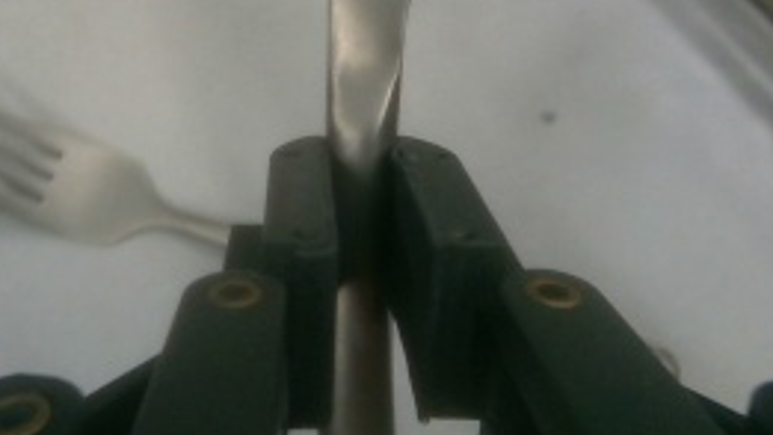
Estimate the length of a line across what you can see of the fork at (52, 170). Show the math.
True span ≈ 2.6 cm
Edge pixels: (31, 223), (70, 127)
Span in the image = √((70 − 31)² + (223 − 127)²) = 104 px
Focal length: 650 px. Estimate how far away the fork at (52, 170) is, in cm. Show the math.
Distance from the camera = focal length × true span ÷ span in the image = 650 × 2.6 ÷ 104 = 16.2 cm
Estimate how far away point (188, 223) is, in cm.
15.9
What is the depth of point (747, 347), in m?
0.155
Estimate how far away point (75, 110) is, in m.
0.167
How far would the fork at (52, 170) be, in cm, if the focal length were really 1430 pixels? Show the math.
Distance from the camera = focal length × true span ÷ span in the image = 1430 × 2.6 ÷ 104 = 35.8 cm
